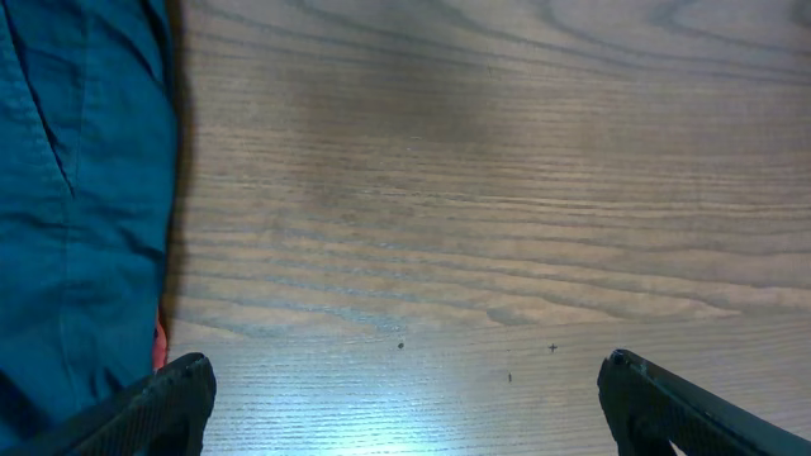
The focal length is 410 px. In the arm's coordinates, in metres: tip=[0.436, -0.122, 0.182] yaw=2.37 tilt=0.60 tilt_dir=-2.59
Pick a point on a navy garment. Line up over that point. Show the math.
Navy garment: pixel (89, 128)
Where the gripper would land: (359, 312)
Error right in the picture ≈ -0.154 m
Error up in the picture ≈ 0.104 m
Picture right, in the arm's axes = (cos(yaw), sin(yaw)) = (cos(2.37), sin(2.37)) = (-0.717, 0.697)
Picture up, in the arm's axes = (-sin(yaw), cos(yaw)) = (-0.697, -0.717)
Move = error right × picture right + error up × picture up = -0.154 × (-0.717, 0.697) + 0.104 × (-0.697, -0.717) = (0.038, -0.182) m
Target = tip + move = (0.436, -0.122) + (0.038, -0.182) = (0.474, -0.304) m
Distance to move = √(0.038² + (-0.182)²) = 0.186 m
Lined up before moving (within 0.02 m)? 0.186 ≥ 0.02, so no
